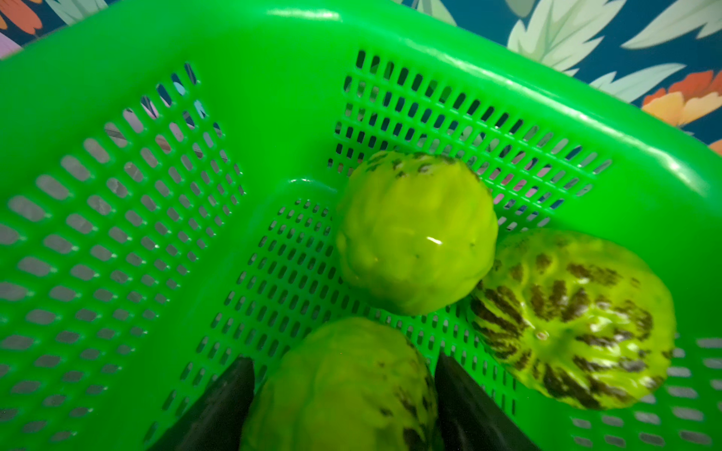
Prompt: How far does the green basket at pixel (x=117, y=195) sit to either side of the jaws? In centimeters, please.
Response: Left: 8.4 centimeters

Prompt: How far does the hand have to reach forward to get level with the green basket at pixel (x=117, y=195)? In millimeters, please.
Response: 25 millimeters

